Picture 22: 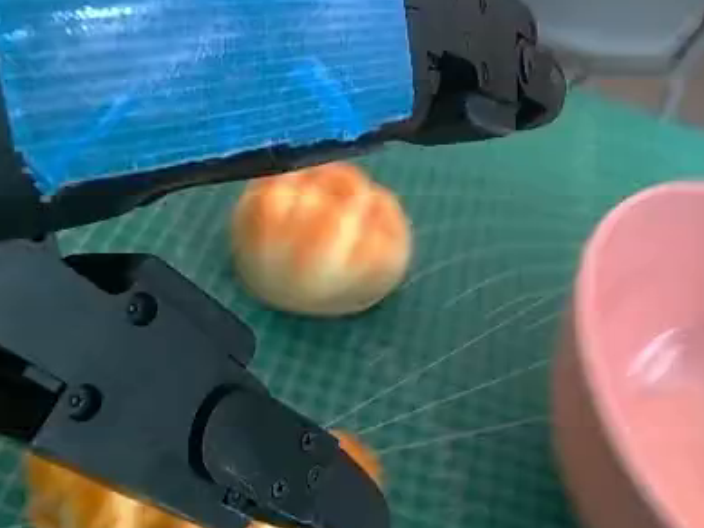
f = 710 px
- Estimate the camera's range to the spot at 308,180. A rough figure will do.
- About 30 centimeters
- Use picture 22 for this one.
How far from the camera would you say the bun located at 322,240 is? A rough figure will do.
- About 29 centimeters
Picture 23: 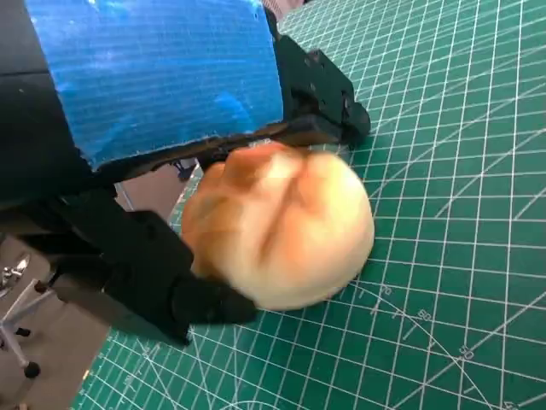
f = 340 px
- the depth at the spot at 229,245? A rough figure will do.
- About 11 centimeters
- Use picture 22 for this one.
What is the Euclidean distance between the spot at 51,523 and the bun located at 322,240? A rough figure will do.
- About 13 centimeters
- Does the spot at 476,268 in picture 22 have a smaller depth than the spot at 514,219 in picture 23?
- No
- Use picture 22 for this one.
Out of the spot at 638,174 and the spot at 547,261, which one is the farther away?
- The spot at 638,174
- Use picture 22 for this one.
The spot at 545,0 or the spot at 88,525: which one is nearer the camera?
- The spot at 88,525
